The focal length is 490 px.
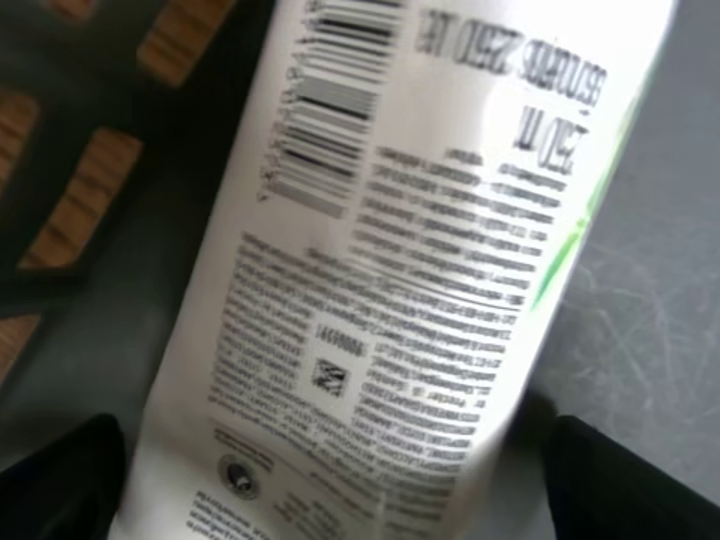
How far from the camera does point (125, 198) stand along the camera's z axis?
0.09 m

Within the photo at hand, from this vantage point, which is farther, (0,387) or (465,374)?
(0,387)

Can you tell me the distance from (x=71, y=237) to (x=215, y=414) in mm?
40

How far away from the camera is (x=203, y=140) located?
9.1cm

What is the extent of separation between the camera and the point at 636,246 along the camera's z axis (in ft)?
0.33

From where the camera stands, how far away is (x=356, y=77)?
0.208 feet

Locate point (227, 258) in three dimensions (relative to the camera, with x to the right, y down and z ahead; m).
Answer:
(-0.020, -0.002, 0.073)

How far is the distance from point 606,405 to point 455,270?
0.06 meters

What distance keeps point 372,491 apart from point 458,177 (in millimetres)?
46

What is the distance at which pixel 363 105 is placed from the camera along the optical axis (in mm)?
64

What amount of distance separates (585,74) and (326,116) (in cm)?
3.4

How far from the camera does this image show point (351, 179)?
0.07 meters

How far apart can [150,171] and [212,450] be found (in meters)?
0.05

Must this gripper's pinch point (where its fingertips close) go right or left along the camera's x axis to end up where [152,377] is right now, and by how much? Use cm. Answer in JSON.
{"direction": "left", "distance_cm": 3.8}

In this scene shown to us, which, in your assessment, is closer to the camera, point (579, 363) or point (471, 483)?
point (471, 483)

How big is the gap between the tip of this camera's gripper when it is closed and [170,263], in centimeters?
4.7

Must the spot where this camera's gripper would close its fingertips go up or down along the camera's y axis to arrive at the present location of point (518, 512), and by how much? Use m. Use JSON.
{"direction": "down", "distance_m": 0.018}

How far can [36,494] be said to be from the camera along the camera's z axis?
2.60 inches

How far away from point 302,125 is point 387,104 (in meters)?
0.01

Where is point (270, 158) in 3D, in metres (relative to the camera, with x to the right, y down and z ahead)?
(-0.013, -0.016, 0.068)

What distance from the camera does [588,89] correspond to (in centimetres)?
6.5

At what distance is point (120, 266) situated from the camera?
0.09 m

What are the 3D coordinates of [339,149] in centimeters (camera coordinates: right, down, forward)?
(-0.3, -1.6, 6.5)

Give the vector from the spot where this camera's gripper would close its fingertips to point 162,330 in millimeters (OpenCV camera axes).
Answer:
(-35, -21, 5)

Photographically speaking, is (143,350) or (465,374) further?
(143,350)
